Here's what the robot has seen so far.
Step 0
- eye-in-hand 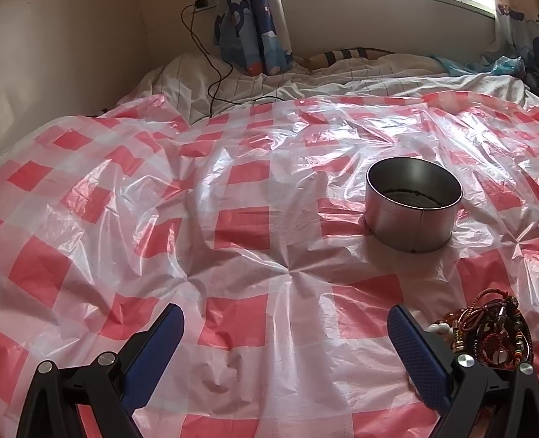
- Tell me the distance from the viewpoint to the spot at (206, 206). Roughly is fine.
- Approximately 29 cm
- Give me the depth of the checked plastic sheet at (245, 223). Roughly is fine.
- Approximately 26 cm
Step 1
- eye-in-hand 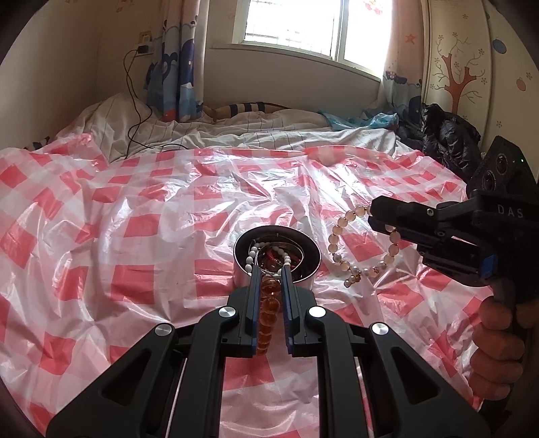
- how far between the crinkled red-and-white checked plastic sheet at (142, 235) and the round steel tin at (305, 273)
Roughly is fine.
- Approximately 23 cm
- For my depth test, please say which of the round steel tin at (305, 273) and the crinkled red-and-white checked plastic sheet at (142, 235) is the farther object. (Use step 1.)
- The crinkled red-and-white checked plastic sheet
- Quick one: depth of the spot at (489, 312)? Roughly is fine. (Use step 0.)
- Approximately 11 cm
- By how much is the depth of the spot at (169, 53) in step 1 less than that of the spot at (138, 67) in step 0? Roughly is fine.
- 25 cm
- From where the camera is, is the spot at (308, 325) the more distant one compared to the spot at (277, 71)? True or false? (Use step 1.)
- False
